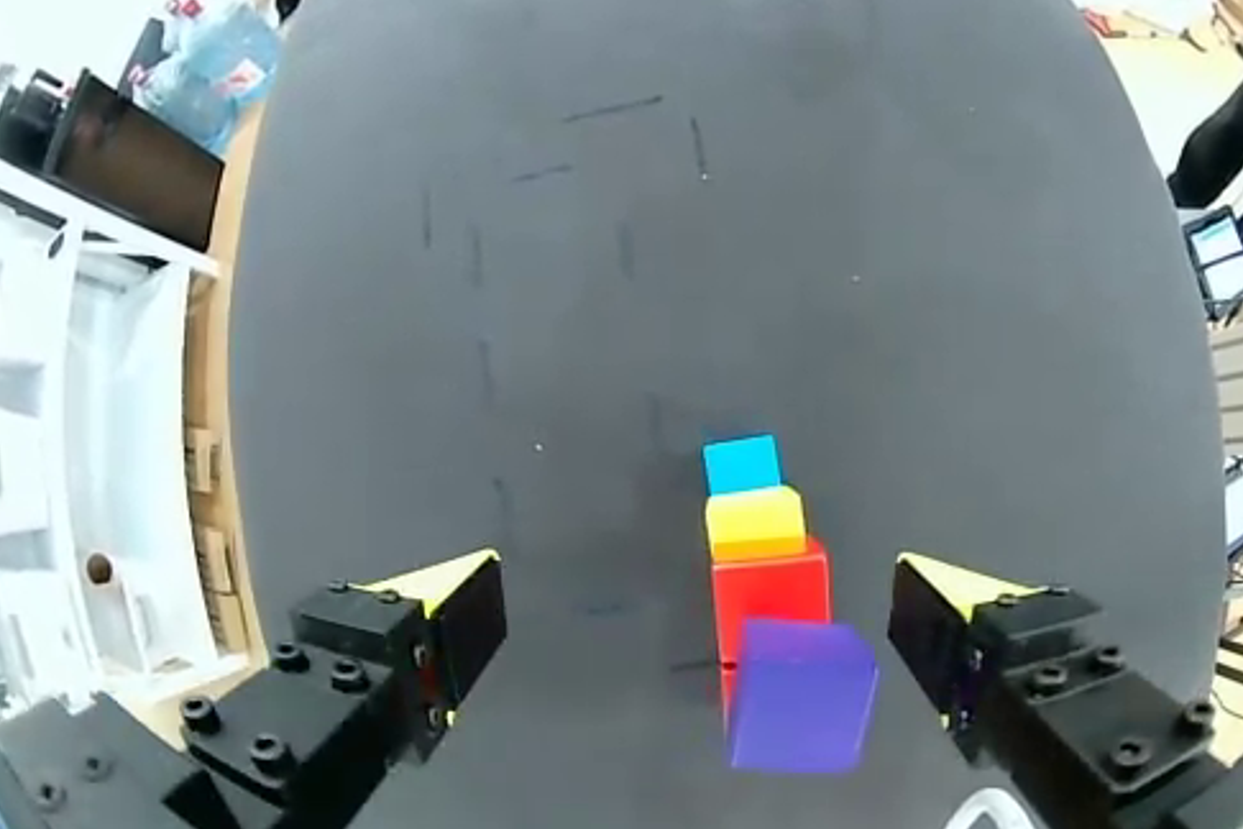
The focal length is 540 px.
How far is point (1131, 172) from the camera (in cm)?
26.8
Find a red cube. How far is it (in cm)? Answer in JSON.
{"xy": [786, 589], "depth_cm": 13.3}
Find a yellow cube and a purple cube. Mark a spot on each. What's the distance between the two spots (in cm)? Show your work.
Yellow cube: pixel (753, 525), depth ≈ 16.2 cm
Purple cube: pixel (809, 674), depth ≈ 10.1 cm
Gap in the image plane ≈ 1.8 cm
Depth gap = 16.2 - 10.1 = 6.1 cm
Total distance = √(gap in the image plane² + depth gap²) = √(1.8² + 6.1²) = 6.4 cm
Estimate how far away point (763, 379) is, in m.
0.261
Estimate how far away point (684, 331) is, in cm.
26.6
